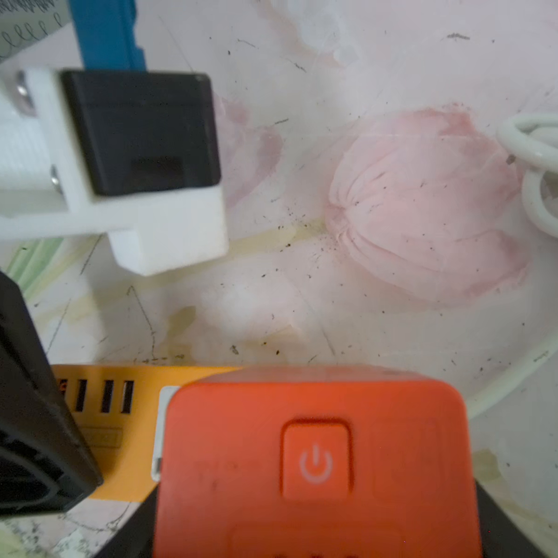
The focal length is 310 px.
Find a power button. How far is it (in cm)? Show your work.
Pixel: (315, 444)
Opposite edges: (282, 462), (348, 462)
Apparent span = 348 − 282 = 66 px
True span ≈ 1.2 cm
Depth = focal length × true span / apparent span = 310 × 1.2 / 66 = 5.6 cm
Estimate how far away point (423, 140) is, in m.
0.18
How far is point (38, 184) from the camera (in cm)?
7.2
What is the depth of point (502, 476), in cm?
14.0
